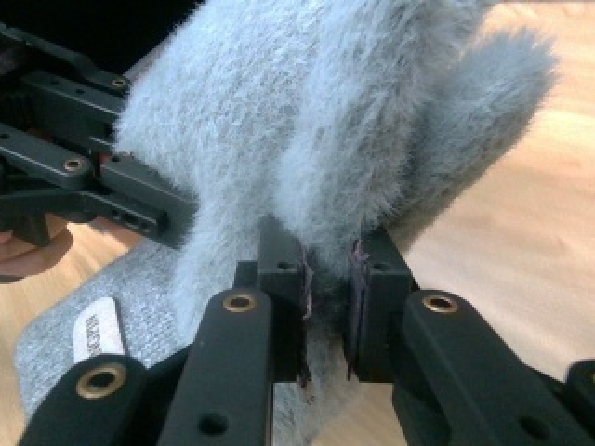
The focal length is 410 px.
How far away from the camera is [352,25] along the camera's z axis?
3.17 inches

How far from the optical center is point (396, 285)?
0.076 metres

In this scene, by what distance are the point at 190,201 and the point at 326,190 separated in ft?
0.175

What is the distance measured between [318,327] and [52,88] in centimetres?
12.8

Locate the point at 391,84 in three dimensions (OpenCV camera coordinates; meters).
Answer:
(0.018, -0.027, 0.081)

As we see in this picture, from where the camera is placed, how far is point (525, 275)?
0.765 ft

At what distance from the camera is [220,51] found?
0.112 m

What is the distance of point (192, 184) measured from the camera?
4.81 inches

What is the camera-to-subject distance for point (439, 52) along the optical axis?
0.278 feet

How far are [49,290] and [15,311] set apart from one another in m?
0.038

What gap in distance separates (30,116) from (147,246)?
0.217ft

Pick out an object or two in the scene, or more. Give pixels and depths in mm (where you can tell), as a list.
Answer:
- white label (97, 329)
- fleece (330, 112): 83 mm

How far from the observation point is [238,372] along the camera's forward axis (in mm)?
54

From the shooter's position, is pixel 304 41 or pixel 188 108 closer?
pixel 304 41

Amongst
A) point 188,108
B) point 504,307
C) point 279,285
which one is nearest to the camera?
point 279,285

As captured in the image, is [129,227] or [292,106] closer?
[292,106]

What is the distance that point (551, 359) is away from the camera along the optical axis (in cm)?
20.4

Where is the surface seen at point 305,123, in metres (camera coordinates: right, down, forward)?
(0.002, -0.022, 0.088)
